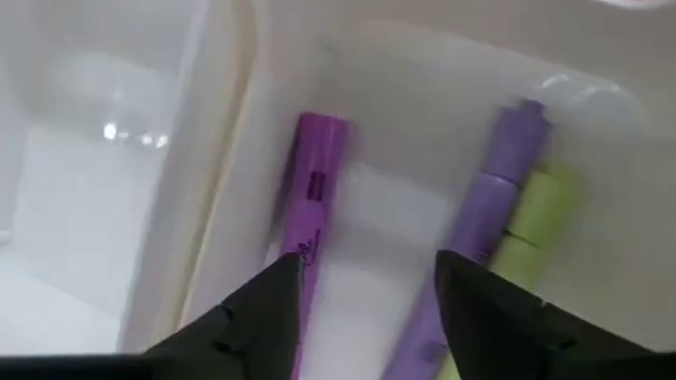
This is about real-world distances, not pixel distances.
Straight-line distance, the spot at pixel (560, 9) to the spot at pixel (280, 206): 0.130 m.
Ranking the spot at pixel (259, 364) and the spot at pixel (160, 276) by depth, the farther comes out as the spot at pixel (160, 276).
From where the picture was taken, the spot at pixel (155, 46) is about 0.183 m away.
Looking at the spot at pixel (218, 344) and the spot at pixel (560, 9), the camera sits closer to the spot at pixel (218, 344).
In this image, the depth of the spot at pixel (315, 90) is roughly 0.169 m.
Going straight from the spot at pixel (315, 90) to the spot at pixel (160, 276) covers 0.112 m.
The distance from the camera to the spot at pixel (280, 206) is 0.169 m.
